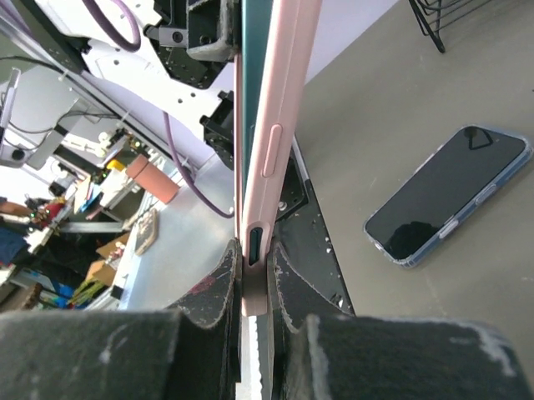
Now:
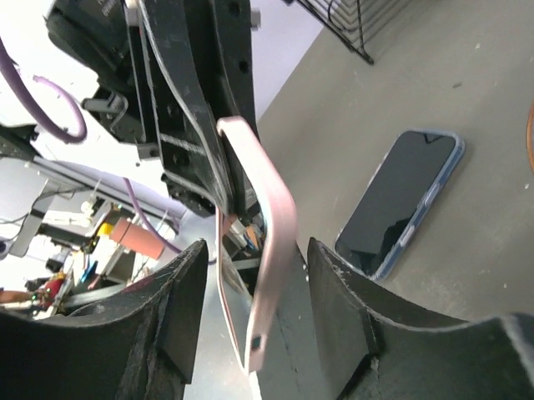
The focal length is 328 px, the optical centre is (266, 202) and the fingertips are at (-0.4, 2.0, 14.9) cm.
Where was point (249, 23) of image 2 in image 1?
out of view
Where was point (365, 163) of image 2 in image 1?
[413, 150]
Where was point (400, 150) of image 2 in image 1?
[458, 144]
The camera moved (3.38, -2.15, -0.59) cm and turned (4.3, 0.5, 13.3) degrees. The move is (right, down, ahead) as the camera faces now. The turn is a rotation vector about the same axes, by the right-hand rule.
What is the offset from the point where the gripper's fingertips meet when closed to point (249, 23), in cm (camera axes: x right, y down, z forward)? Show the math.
Match in image 1: out of view, so can't triangulate
Depth by eye ≈ 18.4 cm
Right of the camera ≈ -1.0 cm
Down from the camera ≈ -10.2 cm
From the fingertips = (right, down, depth) − fingertips = (-1.0, -10.2, 18.4) − (-0.4, 2.0, 14.9) = (-0.6, -12.2, 3.5) cm
Would closing now pinch that exact spot? no
